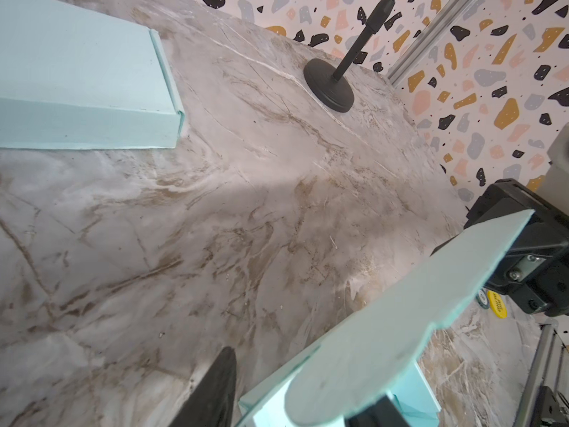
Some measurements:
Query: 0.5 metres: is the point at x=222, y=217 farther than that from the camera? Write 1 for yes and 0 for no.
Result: 0
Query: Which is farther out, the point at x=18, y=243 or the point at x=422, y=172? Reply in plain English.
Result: The point at x=422, y=172 is deeper.
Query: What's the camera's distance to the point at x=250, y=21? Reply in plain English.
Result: Estimated at 0.470 metres.
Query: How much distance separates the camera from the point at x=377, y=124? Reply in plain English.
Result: I'd estimate 0.535 metres.
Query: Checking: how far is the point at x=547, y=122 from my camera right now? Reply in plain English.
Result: I'd say 0.532 metres.
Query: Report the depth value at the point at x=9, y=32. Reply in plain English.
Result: Around 0.174 metres.
